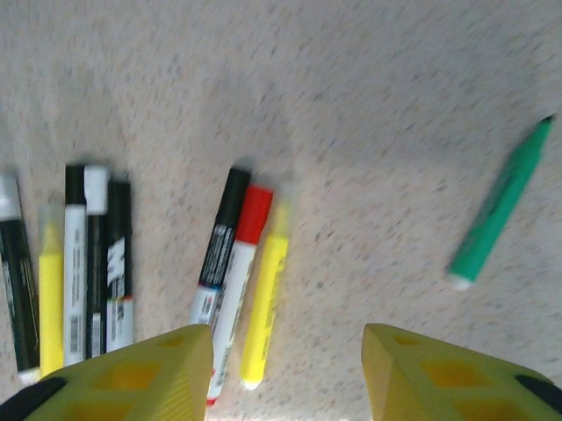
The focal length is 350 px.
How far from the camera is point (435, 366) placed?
70mm

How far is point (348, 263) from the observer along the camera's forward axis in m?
0.228

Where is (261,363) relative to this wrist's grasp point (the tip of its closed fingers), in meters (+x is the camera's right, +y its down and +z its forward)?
(-0.015, 0.060, 0.124)

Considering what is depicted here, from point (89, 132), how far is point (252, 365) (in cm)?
20.2

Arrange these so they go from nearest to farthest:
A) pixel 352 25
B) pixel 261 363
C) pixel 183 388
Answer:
pixel 183 388 < pixel 261 363 < pixel 352 25

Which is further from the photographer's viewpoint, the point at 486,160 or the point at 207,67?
the point at 207,67

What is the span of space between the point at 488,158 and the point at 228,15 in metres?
0.207

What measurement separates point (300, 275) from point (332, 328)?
0.131 ft

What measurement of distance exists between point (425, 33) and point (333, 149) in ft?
0.336

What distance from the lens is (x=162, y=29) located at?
252 millimetres

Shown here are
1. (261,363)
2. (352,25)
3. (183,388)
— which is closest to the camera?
(183,388)

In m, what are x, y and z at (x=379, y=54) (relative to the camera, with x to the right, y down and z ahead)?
(0.067, -0.110, 0.236)

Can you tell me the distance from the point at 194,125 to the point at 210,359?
189 millimetres

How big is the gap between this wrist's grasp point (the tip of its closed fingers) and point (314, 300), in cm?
13.8

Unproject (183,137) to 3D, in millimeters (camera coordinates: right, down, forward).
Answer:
(-70, -55, 245)

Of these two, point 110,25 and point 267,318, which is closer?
point 267,318

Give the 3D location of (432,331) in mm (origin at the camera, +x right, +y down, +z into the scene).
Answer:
(97, 76, 220)

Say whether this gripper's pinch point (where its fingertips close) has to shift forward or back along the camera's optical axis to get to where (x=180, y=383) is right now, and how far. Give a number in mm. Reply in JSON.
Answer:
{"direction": "back", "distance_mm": 25}

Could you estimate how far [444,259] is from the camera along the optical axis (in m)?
0.222

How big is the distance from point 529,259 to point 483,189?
0.053 metres

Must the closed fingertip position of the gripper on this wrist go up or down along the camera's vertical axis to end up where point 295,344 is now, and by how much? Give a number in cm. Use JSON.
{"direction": "down", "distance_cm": 5.2}

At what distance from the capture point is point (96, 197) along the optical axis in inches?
9.16

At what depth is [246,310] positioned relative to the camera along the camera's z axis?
231 millimetres

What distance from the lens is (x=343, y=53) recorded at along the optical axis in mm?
238

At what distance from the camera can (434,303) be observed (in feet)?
0.724

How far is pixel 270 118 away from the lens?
0.786ft
